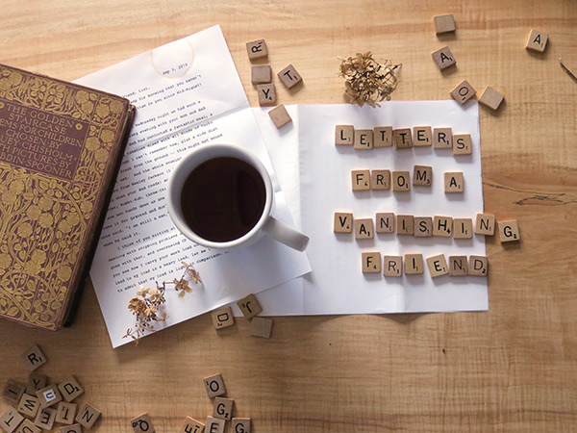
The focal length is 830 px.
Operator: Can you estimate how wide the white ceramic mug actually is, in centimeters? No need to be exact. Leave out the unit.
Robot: 9
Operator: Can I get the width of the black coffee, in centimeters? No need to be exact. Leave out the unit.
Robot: 8
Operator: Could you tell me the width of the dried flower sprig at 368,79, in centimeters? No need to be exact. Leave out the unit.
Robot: 6
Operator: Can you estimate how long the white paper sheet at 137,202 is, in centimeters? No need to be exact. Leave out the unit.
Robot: 28
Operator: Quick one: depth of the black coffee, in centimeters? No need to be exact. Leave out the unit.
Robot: 76
